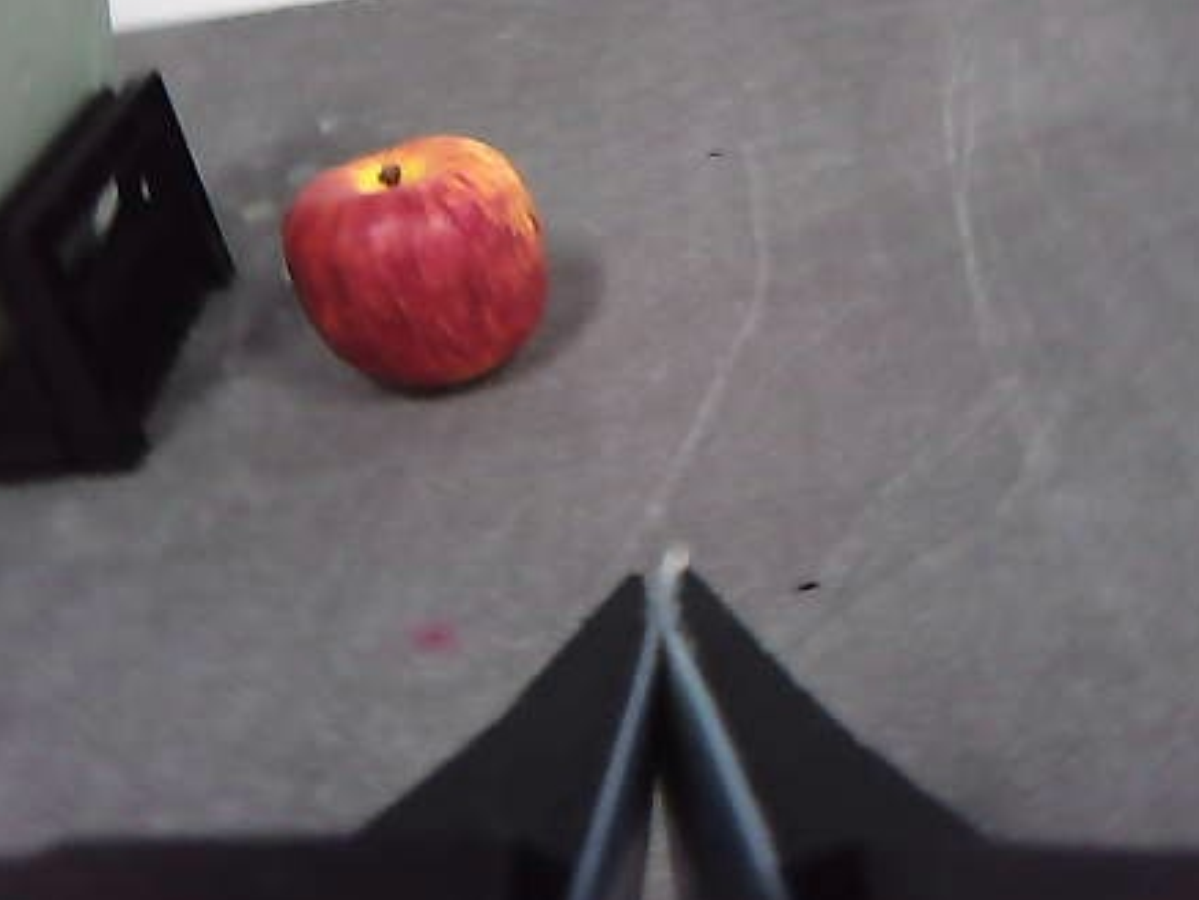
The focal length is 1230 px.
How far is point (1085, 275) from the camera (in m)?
0.38
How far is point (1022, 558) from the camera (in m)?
0.29
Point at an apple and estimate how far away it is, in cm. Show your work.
Location: (415, 256)
Endpoints: (305, 310), (539, 222)
Apparent size = √((539 − 305)² + (310 − 222)²) = 250 px
Real size ≈ 7.2 cm
Depth = focal length × real size ÷ apparent size = 1230 × 7.2 ÷ 250 = 35.4 cm
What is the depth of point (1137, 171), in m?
0.43
